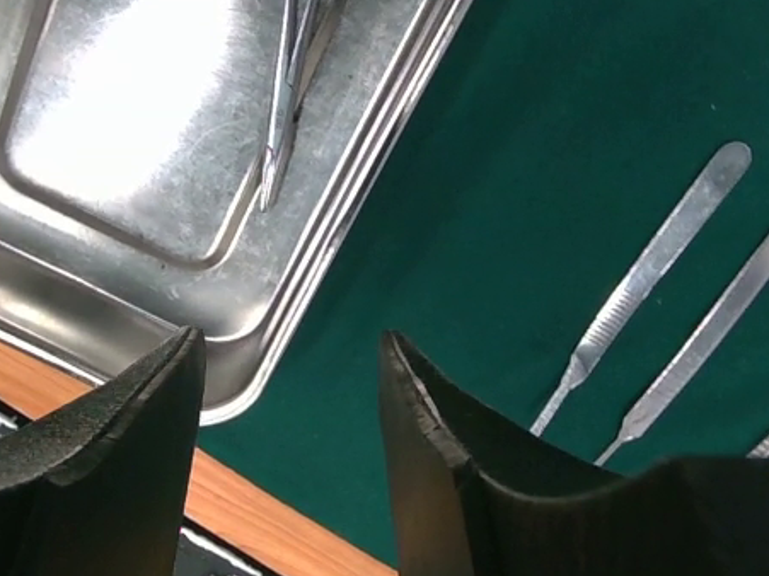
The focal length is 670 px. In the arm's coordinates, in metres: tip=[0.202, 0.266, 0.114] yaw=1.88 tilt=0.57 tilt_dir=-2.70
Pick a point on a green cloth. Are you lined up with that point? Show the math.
Green cloth: pixel (672, 7)
Where the gripper would land: (314, 264)
Error right in the image ≈ 0.110 m
Error up in the image ≈ 0.078 m
Image right, in the arm's axes = (cos(yaw), sin(yaw)) = (cos(1.88), sin(1.88)) = (-0.304, 0.953)
Image up, in the arm's axes = (-sin(yaw), cos(yaw)) = (-0.953, -0.304)
Move = error right × image right + error up × image up = 0.110 × (-0.304, 0.953) + 0.078 × (-0.953, -0.304) = (-0.108, 0.081) m
New position = tip + move = (0.202, 0.266) + (-0.108, 0.081) = (0.094, 0.347) m
Distance to move = √((-0.108)² + 0.081²) = 0.135 m
Lined up (within 0.02 m)? 0.135 ≥ 0.02, so no
